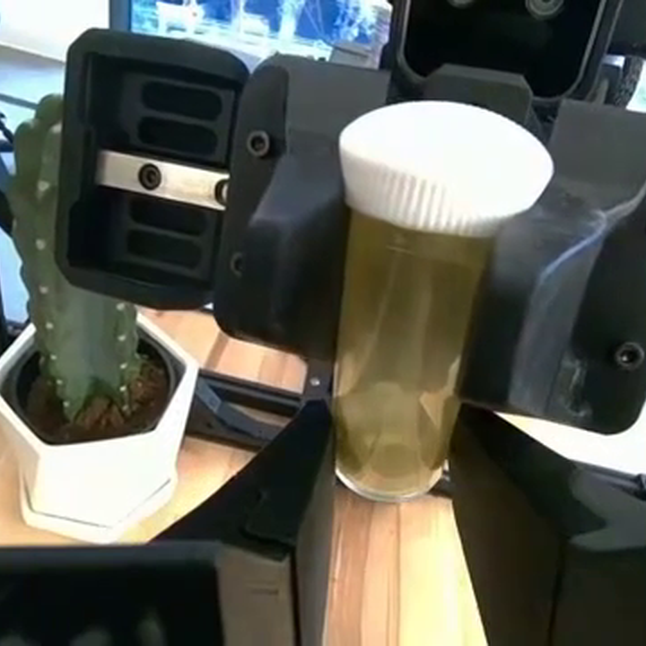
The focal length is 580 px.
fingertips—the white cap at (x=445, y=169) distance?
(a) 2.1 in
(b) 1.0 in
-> a
